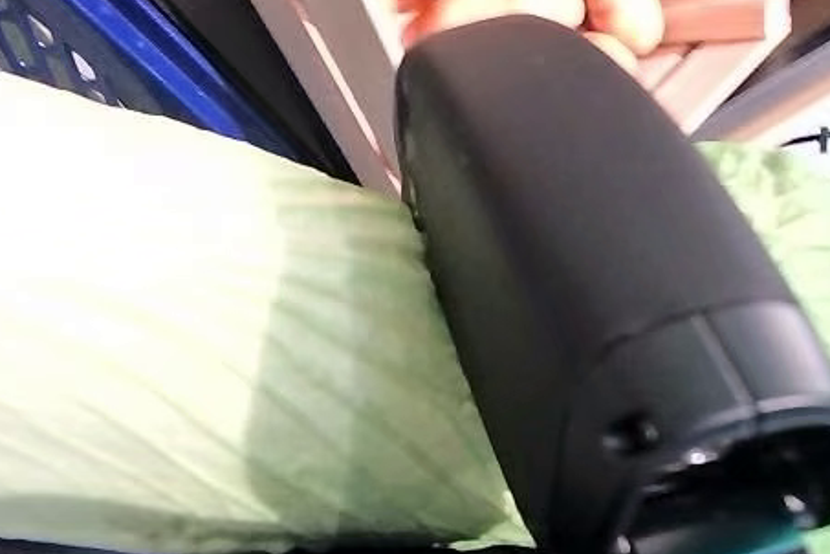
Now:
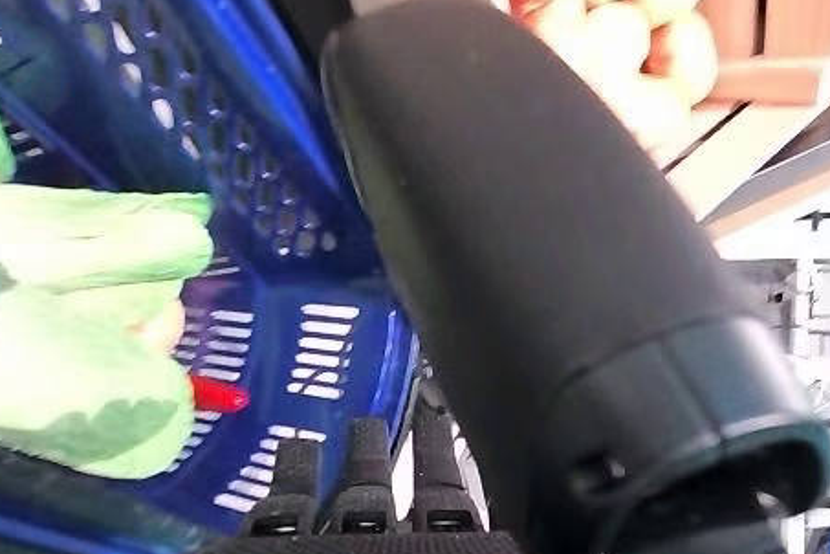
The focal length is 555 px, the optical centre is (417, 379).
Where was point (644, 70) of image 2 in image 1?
[585, 27]
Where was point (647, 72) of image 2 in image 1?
[589, 29]
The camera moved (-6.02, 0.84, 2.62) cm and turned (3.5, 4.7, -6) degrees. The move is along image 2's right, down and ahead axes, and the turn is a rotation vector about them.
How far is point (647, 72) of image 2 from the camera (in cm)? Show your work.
In image 1: (589, 29)
Lens distortion: small
Corrected for the turn = (589, 29) rotated by (-3.5, -4.7, 6) degrees = (567, 98)
Shift in x = 567 - 647 = -80 px
Pixels from centre = 567 - 417 = 150 px
Depth = (focal length * move right - pixels from centre * move ahead) / shift = (555 * (-6.02) - 150 * 2.62) / (-80) = (-3341.1 - 393) / (-80) = -3734.1 / (-80) = 46.7 cm
